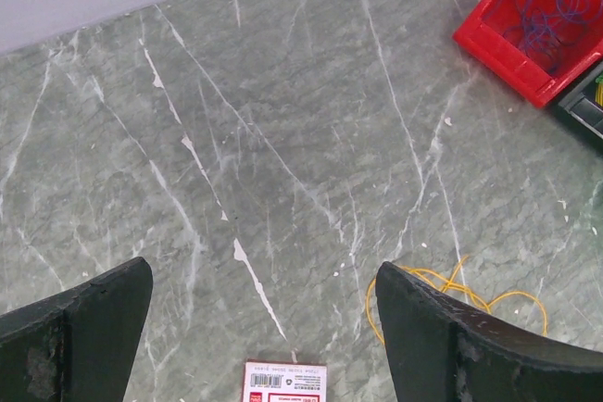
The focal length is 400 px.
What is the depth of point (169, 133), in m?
0.393
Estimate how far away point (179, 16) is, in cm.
42.8
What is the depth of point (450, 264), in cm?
38.8
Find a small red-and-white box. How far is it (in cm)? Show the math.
Location: (283, 389)
Opposite edges: (243, 385), (325, 389)
Apparent size = √((325 − 243)² + (389 − 385)²) = 82 px
True size ≈ 6.8 cm
Depth = focal length × true size ÷ apparent size = 400 × 6.8 ÷ 82 = 33.2 cm
